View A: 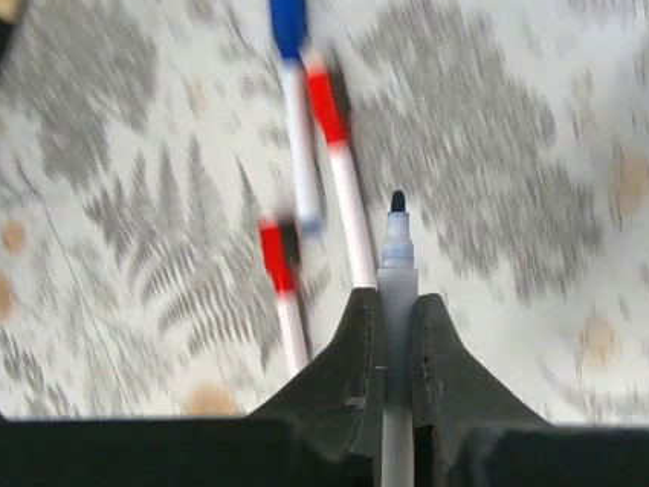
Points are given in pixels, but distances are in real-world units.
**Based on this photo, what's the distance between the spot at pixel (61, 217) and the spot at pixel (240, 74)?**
Around 14.5cm

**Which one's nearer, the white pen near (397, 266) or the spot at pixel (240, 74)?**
The white pen near (397, 266)

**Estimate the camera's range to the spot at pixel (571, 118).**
Around 22.8cm

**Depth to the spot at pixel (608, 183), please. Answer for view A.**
Around 22.3cm

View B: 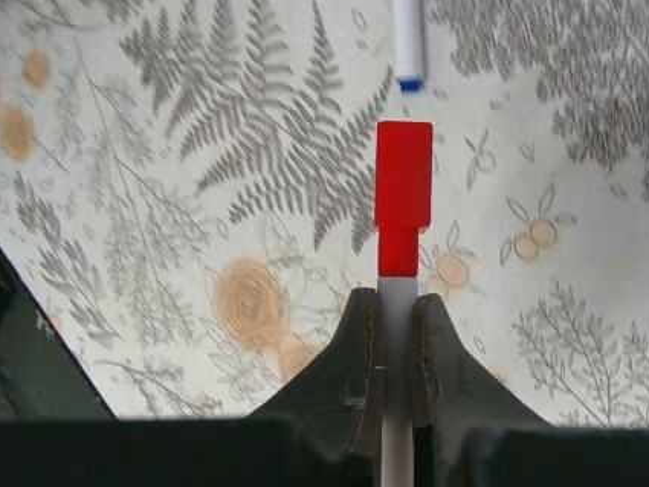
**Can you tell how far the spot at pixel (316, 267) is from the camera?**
Around 27.2cm

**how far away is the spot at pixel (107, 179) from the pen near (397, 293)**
Around 23.9cm

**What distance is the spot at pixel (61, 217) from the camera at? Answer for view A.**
Around 38.5cm

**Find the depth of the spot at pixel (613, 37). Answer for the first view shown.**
Around 21.8cm

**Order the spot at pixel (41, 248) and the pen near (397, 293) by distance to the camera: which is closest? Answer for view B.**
The pen near (397, 293)

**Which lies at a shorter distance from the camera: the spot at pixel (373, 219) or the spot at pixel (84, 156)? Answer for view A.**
The spot at pixel (373, 219)

